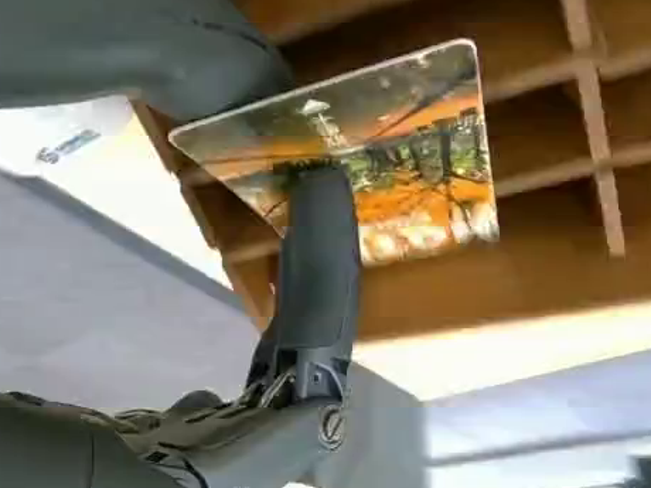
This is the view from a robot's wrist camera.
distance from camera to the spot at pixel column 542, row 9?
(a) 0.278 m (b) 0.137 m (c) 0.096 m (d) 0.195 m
(b)
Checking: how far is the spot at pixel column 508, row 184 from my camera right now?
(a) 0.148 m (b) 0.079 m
(a)
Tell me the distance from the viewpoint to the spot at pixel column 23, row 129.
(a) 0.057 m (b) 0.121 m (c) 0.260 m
(c)
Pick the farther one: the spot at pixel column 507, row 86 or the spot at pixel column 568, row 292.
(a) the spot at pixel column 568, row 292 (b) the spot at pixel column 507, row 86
(a)
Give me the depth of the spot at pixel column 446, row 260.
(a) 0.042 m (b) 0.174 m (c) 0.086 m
(b)
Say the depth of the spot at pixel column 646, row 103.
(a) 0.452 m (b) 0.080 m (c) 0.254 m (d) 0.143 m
(d)
